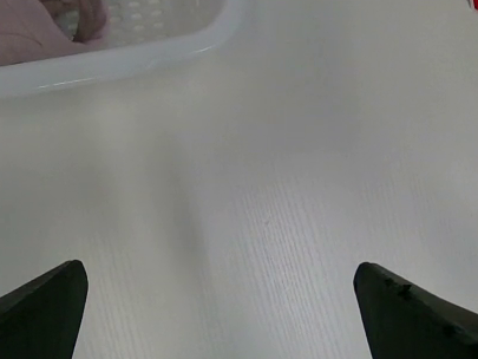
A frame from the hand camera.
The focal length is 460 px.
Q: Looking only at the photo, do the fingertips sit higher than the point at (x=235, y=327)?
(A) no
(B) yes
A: B
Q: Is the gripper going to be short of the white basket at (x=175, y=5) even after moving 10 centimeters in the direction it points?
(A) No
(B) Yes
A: B
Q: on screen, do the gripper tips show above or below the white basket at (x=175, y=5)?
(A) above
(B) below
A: B
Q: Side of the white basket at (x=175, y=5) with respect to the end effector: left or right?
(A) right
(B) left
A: B
